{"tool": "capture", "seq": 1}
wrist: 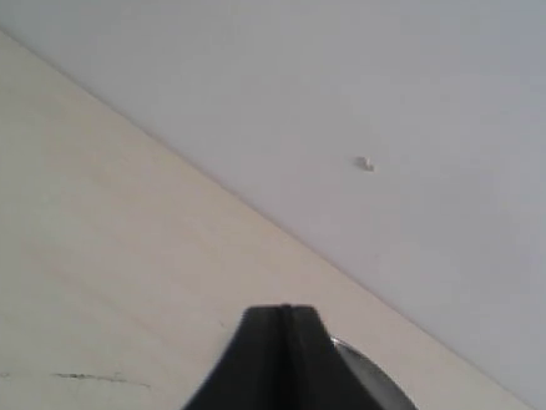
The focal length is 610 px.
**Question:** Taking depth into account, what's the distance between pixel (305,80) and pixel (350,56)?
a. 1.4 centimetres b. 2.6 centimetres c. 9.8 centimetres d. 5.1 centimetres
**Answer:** d.

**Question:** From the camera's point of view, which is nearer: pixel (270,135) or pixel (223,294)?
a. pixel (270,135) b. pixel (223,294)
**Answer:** b.

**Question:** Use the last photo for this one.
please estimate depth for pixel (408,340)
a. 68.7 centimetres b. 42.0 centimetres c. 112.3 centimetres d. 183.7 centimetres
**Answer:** a.

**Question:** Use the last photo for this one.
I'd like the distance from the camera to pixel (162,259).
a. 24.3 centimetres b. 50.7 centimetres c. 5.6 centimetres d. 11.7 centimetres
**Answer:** b.

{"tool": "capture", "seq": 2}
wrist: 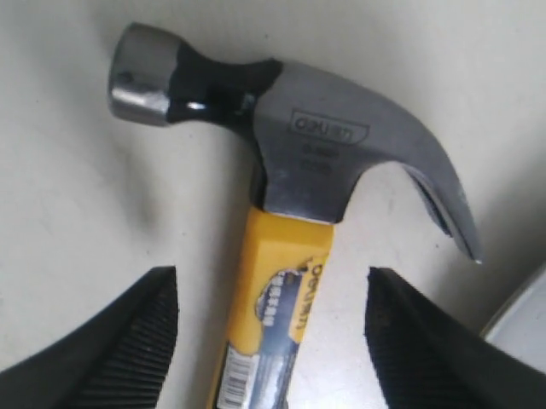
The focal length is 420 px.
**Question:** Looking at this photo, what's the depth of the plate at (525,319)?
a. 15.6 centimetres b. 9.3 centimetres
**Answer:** a.

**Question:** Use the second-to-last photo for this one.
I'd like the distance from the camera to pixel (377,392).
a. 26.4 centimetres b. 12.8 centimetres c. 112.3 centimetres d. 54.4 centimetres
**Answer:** d.

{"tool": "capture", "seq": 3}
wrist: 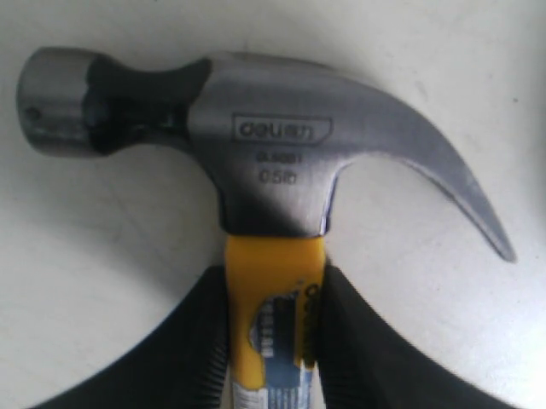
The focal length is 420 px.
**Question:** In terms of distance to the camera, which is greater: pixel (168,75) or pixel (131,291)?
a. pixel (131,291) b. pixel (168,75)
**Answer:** a.

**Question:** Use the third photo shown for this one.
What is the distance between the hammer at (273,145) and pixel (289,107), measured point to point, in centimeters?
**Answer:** 0.8 centimetres

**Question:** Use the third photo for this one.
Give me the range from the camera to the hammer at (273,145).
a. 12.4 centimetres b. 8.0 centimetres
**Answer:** b.

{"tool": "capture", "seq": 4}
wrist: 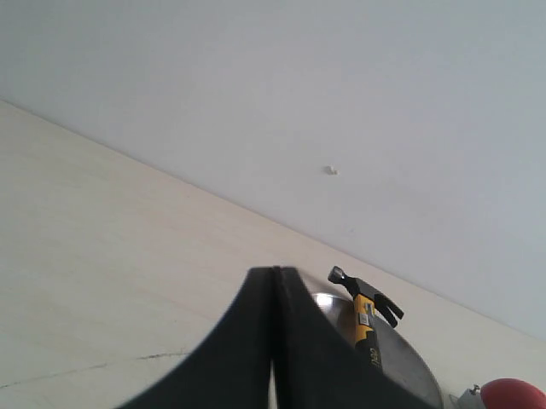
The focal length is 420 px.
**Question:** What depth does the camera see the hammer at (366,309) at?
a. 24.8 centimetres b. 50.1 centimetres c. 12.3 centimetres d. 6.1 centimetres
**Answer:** b.

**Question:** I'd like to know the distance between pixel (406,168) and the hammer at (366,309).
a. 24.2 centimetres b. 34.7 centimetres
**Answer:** a.

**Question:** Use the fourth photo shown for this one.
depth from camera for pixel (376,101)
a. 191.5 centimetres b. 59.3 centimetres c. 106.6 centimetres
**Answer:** b.

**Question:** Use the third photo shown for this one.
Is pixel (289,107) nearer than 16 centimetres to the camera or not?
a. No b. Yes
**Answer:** b.

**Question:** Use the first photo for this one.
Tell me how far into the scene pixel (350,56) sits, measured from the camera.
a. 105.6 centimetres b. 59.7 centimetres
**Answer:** b.

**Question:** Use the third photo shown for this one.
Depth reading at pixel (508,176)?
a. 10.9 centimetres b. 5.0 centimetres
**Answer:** a.

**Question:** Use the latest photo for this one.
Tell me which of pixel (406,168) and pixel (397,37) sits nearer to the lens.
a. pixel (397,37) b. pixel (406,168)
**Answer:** a.

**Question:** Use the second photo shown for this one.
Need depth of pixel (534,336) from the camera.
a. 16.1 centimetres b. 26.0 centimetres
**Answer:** a.

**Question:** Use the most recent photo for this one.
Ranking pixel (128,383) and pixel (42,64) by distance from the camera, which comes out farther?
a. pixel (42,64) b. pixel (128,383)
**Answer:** a.

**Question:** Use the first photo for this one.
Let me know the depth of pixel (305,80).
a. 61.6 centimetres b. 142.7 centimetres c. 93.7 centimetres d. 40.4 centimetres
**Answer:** a.

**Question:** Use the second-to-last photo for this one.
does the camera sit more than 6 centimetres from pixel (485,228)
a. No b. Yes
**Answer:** b.

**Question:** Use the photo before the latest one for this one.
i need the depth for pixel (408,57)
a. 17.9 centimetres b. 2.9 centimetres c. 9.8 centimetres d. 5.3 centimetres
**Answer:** c.

